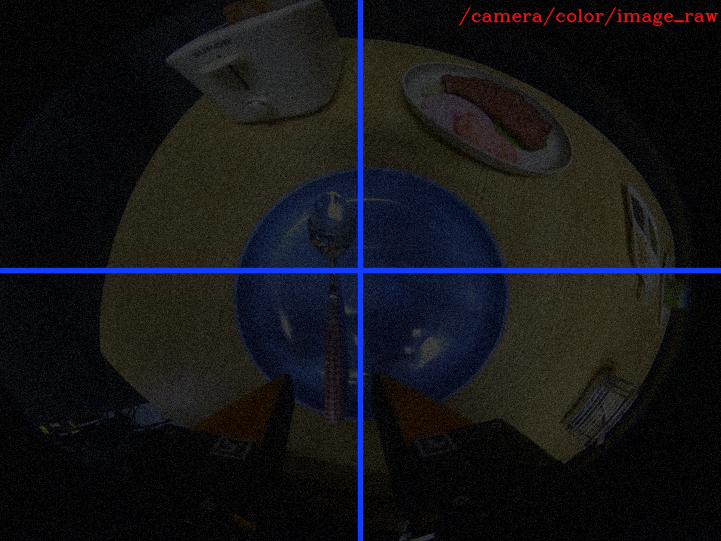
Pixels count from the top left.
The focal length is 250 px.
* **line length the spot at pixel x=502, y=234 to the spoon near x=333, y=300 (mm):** 157
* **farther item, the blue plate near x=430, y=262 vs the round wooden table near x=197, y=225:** round wooden table
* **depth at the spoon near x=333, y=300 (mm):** 177
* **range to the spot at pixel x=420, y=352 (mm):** 176
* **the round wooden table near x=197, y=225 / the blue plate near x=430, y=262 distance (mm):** 225
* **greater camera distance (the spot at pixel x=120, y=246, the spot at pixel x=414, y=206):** spot at pixel x=120, y=246
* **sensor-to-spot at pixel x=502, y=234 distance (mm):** 188
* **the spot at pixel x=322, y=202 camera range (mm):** 179
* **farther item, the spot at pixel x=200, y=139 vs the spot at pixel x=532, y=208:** spot at pixel x=200, y=139
